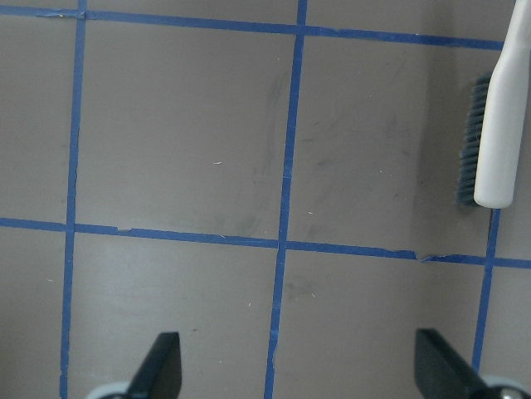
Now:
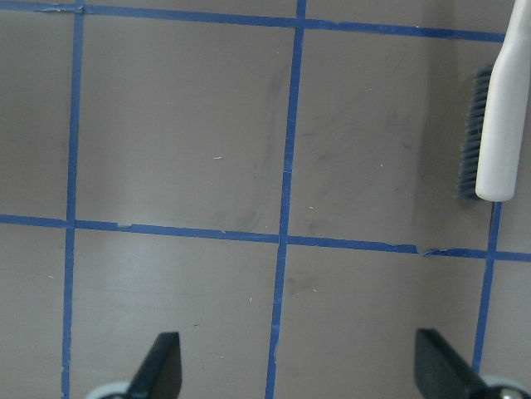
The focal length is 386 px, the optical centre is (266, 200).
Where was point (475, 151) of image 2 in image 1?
[474, 158]
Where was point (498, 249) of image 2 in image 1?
[496, 256]
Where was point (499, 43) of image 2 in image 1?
[498, 51]
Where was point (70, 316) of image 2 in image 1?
[69, 320]
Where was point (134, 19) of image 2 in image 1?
[136, 25]
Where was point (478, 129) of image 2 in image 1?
[476, 136]
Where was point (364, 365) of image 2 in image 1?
[363, 371]
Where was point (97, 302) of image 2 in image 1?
[96, 306]
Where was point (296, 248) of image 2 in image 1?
[295, 253]
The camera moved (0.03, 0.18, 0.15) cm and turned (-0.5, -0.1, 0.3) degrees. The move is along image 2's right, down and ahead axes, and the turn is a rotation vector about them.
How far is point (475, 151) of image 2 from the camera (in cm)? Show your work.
Match in image 1: (474, 158)
Lens distortion: small
Without the rotation = (474, 158) rotated by (0.5, 0.1, -0.3) degrees = (475, 153)
Disparity in y = 153 - 151 = 2 px, too small to triangulate
Depth by eye: about 42.0 cm
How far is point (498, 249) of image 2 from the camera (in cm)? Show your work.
Match in image 1: (496, 256)
Lens distortion: small
Without the rotation = (496, 256) rotated by (0.5, 0.1, -0.3) degrees = (497, 251)
Disparity in y = 251 - 249 = 2 px, too small to triangulate
Depth by eye: about 43.5 cm
